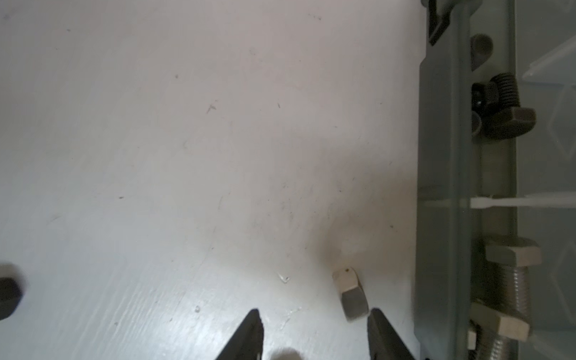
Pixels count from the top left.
pixel (519, 122) observed depth: 11.5 cm
pixel (284, 0)/pixel (508, 273) farther from lens: pixel (284, 0)
depth of pixel (165, 303): 14.7 cm
pixel (94, 112) to pixel (519, 122) straight line: 24.5 cm
depth at pixel (164, 345): 14.5 cm
depth at pixel (94, 112): 16.2 cm
